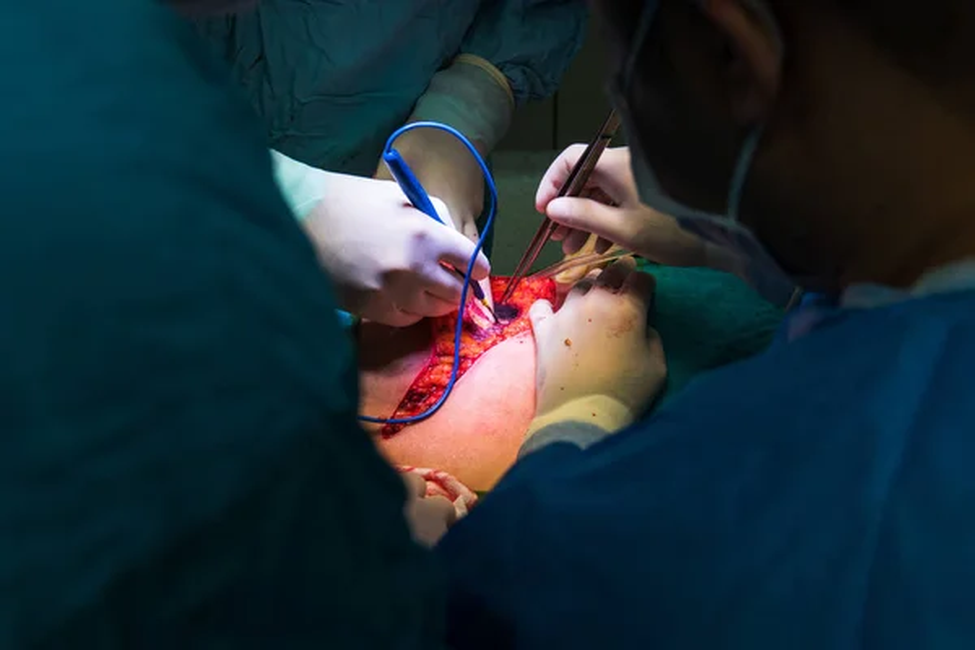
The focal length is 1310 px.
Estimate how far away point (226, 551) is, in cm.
51.9
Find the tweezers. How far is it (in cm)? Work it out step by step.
Location: (566, 190)
Edges: (501, 303), (616, 114)
Size in pixels = √((616 − 501)² + (303 − 114)²) = 221 px
Physical size ≈ 16.7 cm
Distance from the camera = focal length × physical size ÷ size in pixels = 1310 × 16.7 ÷ 221 = 99.0 cm
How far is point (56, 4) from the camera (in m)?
0.523
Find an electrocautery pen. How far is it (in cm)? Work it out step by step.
Location: (424, 207)
Edges: (389, 151), (496, 320)
Size in pixels = √((496 − 389)² + (320 − 151)²) = 200 px
Physical size ≈ 14.9 cm
Distance from the camera = focal length × physical size ÷ size in pixels = 1310 × 14.9 ÷ 200 = 97.6 cm
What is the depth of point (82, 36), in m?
0.520
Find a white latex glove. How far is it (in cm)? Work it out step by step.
Location: (618, 215)
Edges: (543, 177), (727, 270)
Size in pixels = √((727 − 543)² + (270 − 177)²) = 206 px
Physical size ≈ 15.4 cm
Distance from the camera = focal length × physical size ÷ size in pixels = 1310 × 15.4 ÷ 206 = 97.9 cm
